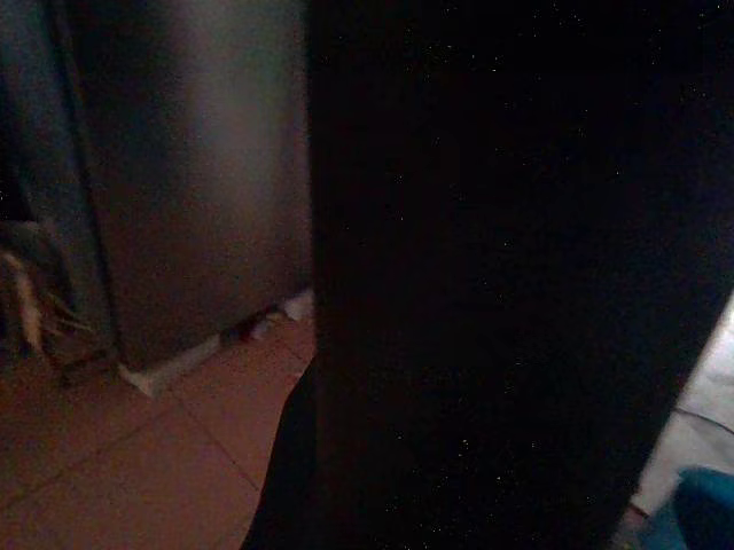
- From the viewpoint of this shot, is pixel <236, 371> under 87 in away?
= Yes.
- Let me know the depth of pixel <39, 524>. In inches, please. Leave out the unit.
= 29.6
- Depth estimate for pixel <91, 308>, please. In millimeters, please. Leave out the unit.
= 854
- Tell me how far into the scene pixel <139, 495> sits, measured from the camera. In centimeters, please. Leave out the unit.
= 81.0
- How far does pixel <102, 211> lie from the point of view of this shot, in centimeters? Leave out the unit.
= 69.0
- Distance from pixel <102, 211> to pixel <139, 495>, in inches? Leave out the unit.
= 19.6
